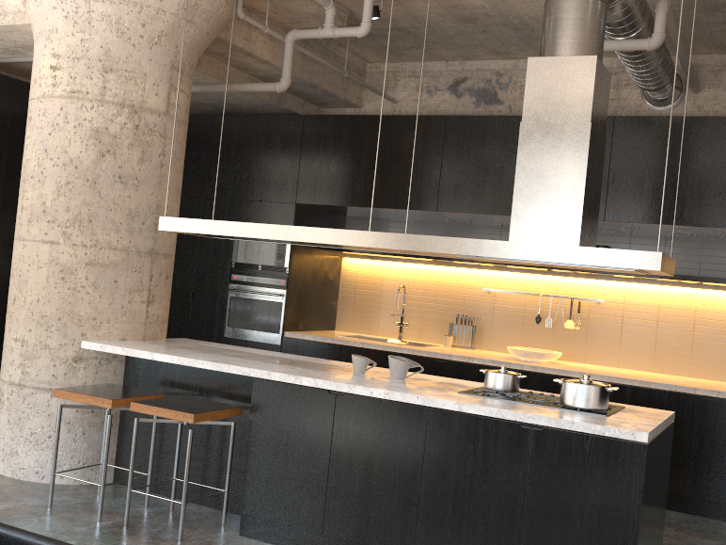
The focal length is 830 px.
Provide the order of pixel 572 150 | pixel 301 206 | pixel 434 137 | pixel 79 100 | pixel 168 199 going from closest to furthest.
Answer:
pixel 572 150, pixel 79 100, pixel 168 199, pixel 434 137, pixel 301 206

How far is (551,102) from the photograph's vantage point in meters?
4.35

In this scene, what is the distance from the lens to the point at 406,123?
24.5 feet

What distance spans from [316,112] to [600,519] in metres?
6.11

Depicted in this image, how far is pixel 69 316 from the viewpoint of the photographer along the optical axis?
5.49m

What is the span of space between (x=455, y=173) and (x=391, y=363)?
2789 millimetres

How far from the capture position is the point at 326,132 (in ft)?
25.7

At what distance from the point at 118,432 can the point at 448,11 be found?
13.7ft

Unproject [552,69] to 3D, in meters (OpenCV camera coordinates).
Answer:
(1.00, -1.07, 4.35)

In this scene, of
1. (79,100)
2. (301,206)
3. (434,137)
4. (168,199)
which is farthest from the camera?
(301,206)

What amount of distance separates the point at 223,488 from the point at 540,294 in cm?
379

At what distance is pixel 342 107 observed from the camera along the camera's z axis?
29.3 feet

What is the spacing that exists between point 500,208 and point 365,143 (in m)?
1.45

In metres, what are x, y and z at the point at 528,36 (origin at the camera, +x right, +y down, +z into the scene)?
(1.46, -2.08, 7.32)

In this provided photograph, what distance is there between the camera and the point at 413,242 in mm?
4587

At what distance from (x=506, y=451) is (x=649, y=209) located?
10.3 feet

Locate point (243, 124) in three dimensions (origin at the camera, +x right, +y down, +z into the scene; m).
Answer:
(-1.18, -1.46, 8.27)

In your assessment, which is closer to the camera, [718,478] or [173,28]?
[173,28]

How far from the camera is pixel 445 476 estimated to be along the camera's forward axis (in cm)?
420

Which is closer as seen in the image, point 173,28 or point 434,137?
point 173,28

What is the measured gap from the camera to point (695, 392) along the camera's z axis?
246 inches

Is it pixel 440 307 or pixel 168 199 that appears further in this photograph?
pixel 440 307

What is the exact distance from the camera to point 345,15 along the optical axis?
280 inches
